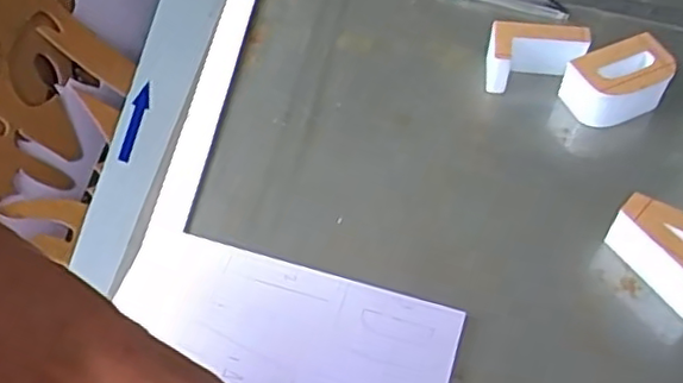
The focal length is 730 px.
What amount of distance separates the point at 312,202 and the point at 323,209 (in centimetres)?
1.1

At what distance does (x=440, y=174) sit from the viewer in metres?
0.593

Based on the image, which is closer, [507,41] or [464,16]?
[507,41]

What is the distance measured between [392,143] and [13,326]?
15.60 inches

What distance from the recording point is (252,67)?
26.29 inches

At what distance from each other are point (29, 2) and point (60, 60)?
0.122m

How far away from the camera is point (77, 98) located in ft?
4.848

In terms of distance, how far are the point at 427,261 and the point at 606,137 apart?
21.4 cm

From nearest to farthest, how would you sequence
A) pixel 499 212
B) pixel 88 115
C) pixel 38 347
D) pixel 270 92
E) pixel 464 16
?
pixel 38 347 < pixel 499 212 < pixel 270 92 < pixel 464 16 < pixel 88 115

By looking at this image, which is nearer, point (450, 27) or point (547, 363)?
point (547, 363)

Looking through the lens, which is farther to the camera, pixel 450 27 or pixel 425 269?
pixel 450 27

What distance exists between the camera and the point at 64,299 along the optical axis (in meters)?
0.274

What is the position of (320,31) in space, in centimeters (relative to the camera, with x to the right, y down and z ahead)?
(-2.0, -15.2, 69.2)

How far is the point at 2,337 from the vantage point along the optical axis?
0.269 m

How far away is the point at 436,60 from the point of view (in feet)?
2.188

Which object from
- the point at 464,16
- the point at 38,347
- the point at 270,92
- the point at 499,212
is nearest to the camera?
the point at 38,347

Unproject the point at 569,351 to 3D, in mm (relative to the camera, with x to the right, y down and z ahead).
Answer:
(161, 113, 514)

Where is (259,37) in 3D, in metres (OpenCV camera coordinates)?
(-0.077, -0.146, 0.689)

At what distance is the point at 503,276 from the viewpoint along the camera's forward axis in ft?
1.785

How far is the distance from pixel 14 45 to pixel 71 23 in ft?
0.481

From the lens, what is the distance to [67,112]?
4.799 ft

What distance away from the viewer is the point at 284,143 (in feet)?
2.021

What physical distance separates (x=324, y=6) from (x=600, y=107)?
279 millimetres
